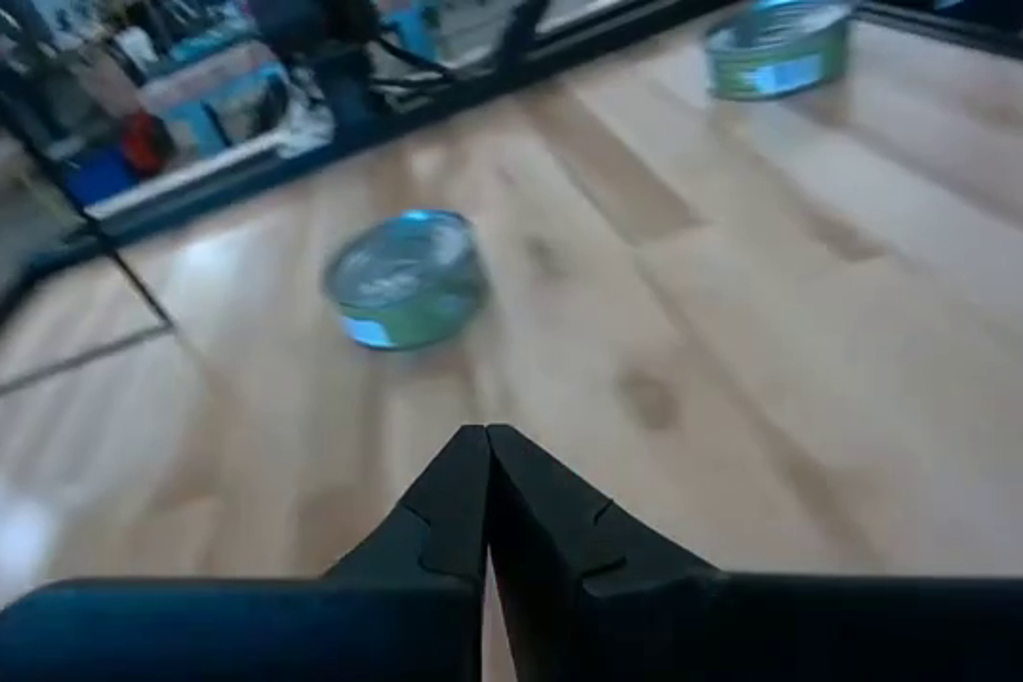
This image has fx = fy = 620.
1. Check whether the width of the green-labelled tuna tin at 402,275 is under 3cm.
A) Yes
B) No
B
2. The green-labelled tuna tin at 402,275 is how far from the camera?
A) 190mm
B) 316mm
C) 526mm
B
